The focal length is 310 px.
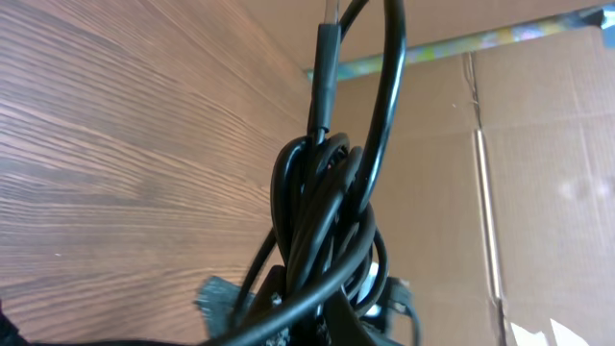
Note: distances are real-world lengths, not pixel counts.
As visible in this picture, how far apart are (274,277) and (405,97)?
83.7cm

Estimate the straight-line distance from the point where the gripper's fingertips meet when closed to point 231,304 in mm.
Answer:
146

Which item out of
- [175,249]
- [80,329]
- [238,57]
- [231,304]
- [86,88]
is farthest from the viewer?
[238,57]

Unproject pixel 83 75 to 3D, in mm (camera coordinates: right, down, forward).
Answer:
(-262, -114, 359)

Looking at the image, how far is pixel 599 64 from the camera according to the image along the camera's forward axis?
65.9 cm

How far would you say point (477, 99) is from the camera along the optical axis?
75.5 cm

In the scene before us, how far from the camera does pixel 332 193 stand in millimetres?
95

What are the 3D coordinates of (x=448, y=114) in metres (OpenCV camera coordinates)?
(0.350, -0.147, 0.780)

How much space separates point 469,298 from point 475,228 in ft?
0.50

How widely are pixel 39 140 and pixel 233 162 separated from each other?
0.31 m

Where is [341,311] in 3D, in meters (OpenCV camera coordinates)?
(0.007, 0.030, 0.067)

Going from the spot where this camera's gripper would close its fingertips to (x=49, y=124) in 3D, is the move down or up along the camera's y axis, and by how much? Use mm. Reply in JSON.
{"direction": "up", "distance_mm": 85}

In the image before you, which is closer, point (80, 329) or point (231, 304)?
point (231, 304)

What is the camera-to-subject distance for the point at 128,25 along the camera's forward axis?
1.367ft

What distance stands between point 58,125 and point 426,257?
28.45 inches

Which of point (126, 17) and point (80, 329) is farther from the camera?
point (126, 17)

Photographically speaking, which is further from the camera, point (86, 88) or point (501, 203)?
point (501, 203)

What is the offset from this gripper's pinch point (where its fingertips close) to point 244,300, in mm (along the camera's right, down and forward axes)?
(-45, 58, 130)

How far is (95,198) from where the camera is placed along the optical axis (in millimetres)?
359

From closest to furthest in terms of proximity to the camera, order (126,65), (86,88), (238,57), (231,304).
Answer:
(231,304), (86,88), (126,65), (238,57)

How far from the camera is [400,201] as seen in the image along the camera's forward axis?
790mm

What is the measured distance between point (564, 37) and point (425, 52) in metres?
0.30

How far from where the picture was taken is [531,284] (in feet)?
2.07

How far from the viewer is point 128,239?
0.39m

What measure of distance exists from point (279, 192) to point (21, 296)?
0.34 m

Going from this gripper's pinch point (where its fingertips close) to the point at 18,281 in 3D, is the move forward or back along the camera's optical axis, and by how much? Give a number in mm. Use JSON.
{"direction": "forward", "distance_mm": 195}

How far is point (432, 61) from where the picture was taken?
82.7 cm
